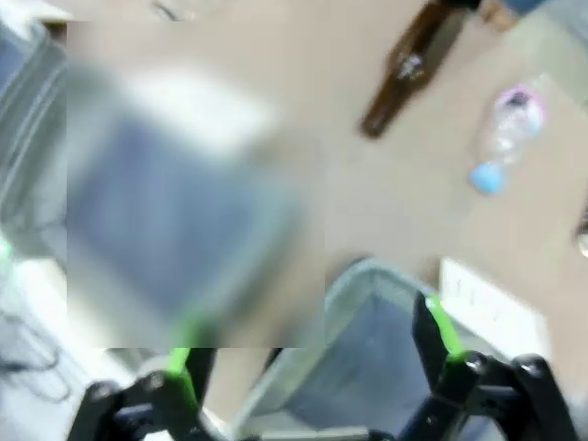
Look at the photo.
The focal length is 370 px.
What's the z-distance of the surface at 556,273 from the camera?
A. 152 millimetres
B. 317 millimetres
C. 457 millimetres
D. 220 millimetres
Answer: B
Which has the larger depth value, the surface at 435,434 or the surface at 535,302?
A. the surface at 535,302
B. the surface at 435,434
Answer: A
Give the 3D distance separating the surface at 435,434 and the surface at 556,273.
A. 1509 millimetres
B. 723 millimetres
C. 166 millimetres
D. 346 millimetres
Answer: D
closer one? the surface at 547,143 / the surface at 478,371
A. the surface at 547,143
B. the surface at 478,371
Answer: B
